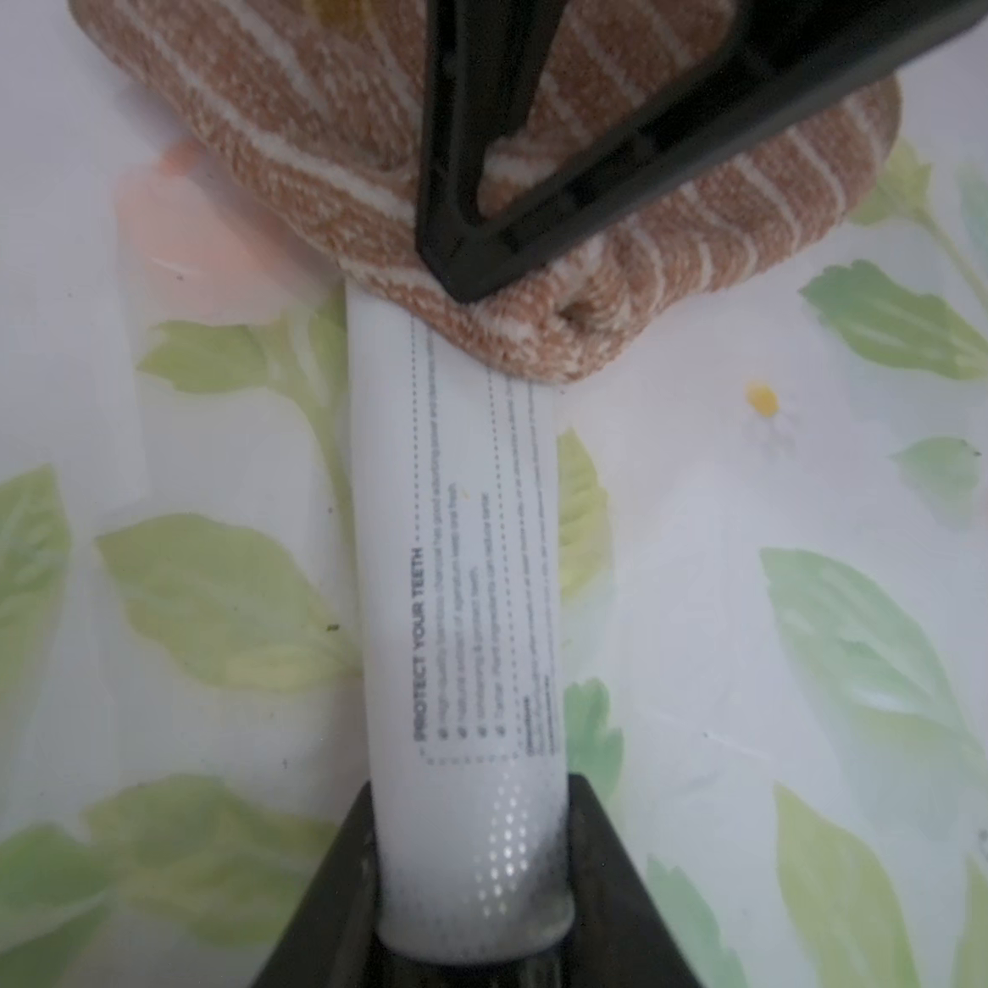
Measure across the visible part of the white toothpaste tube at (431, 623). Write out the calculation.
Actual size ≈ 3.2 cm
Endpoints: (362, 626), (559, 619)
Size in the image = √((559 − 362)² + (626 − 619)²) = 197 px
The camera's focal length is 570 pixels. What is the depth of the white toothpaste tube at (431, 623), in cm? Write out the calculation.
Distance from the camera = focal length × actual size / size in the image = 570 × 3.2 / 197 = 9.3 cm
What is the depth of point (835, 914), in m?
0.105
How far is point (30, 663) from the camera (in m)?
0.095
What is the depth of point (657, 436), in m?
0.125
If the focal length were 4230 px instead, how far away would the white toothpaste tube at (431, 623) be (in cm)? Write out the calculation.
Distance from the camera = focal length × actual size / size in the image = 4230 × 3.2 / 197 = 68.7 cm
